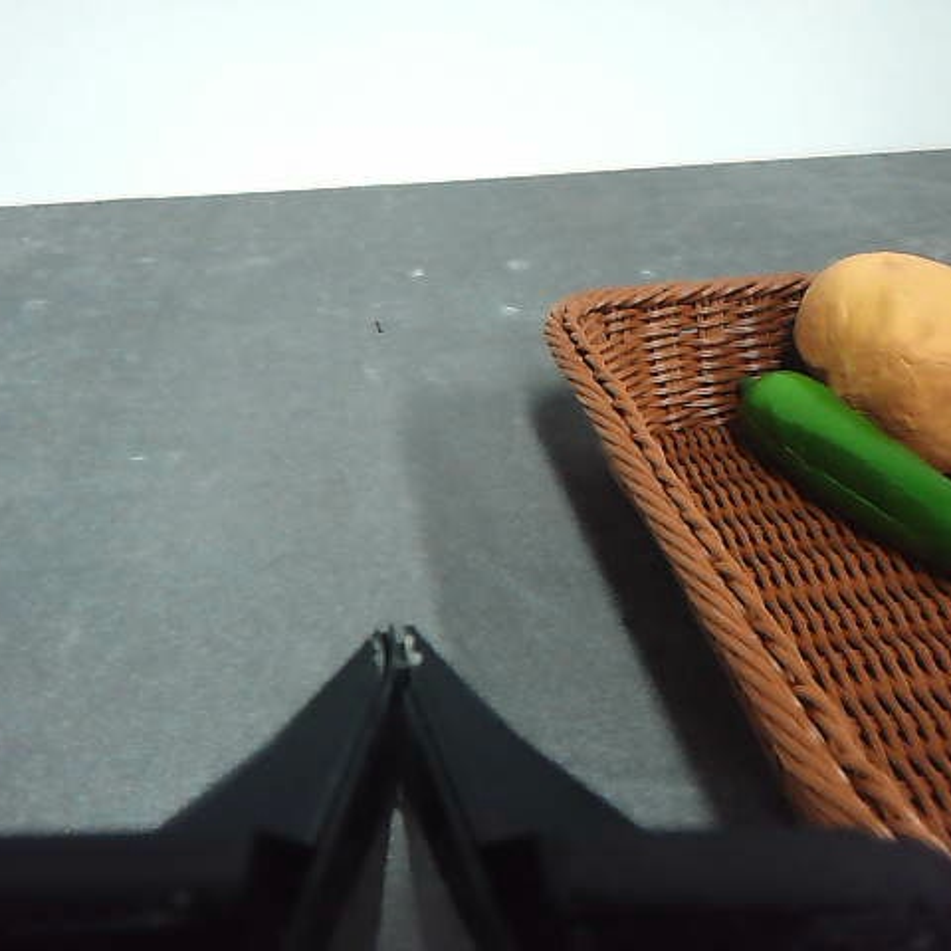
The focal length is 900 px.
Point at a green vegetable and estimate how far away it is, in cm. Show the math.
Position in the image: (876, 478)
Edges: (854, 522), (907, 448)
Size in pixels = √((907 - 854)² + (522 - 448)²) = 91 px
Actual size ≈ 3.0 cm
Distance from the camera = focal length · actual size / size in pixels = 900 · 3.0 / 91 = 29.7 cm
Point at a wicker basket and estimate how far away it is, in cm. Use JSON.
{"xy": [680, 494], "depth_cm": 25.2}
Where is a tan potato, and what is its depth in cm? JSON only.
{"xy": [914, 351], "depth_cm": 31.8}
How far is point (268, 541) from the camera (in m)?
0.34
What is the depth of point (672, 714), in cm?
26.8
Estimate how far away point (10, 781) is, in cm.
25.6
